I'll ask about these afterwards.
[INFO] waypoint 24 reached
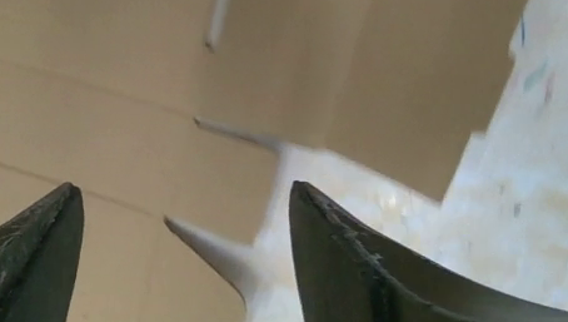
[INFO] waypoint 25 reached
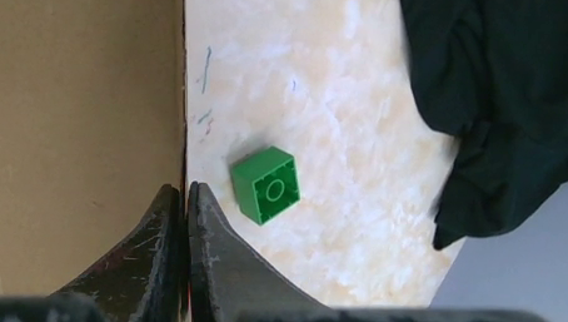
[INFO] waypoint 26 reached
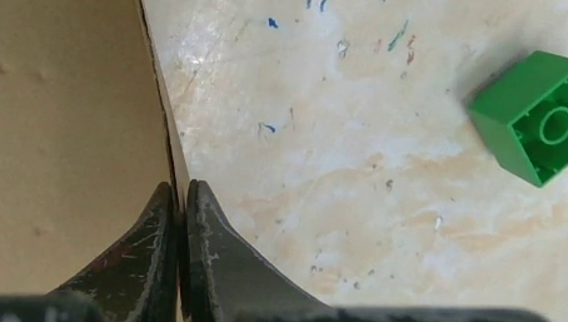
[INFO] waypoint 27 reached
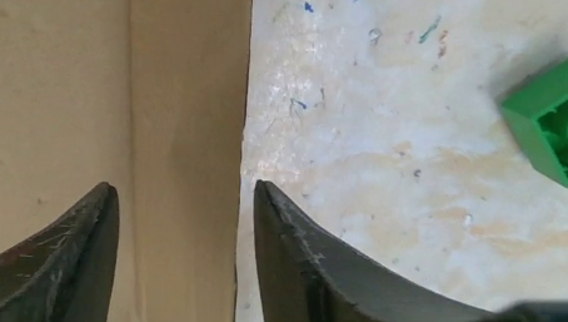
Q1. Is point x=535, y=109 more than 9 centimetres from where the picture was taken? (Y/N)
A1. Y

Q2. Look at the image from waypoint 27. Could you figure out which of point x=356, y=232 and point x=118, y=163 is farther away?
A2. Point x=356, y=232

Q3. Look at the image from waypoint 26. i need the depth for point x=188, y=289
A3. Roughly 10.4 centimetres

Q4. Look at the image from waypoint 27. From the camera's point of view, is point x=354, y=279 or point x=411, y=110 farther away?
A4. Point x=411, y=110

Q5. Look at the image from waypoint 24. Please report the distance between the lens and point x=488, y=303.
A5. Roughly 7.8 centimetres

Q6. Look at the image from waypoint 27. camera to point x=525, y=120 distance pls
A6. Roughly 19.6 centimetres

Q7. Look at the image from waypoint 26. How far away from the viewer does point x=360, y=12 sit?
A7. Roughly 17.4 centimetres

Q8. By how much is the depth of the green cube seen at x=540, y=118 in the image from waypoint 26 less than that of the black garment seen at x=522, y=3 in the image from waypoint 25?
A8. 21.6 centimetres

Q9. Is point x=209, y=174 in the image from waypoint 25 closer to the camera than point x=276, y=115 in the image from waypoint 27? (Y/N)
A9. N

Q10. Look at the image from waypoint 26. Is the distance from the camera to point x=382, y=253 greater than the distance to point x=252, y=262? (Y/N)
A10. Y

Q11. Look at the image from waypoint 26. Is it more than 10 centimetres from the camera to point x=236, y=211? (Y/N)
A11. Y

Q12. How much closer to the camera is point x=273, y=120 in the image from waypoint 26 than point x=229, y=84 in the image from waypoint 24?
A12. 4.2 centimetres

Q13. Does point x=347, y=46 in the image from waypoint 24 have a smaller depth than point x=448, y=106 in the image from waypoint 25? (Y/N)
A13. Y

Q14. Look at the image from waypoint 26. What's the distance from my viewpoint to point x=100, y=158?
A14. Roughly 16.0 centimetres

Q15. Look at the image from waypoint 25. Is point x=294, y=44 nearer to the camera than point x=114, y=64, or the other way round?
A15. Point x=114, y=64

